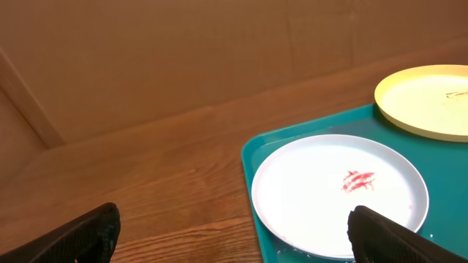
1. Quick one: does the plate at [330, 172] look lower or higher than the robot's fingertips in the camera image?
higher
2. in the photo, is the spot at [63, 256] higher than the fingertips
no
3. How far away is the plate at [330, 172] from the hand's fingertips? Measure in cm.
25.0
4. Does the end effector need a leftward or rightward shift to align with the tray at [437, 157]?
right
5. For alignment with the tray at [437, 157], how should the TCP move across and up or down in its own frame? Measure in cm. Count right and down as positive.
(25.1, 8.4)
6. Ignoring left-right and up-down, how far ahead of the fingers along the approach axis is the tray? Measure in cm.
17.7
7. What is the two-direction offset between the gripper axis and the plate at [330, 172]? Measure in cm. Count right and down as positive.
(12.6, 11.2)
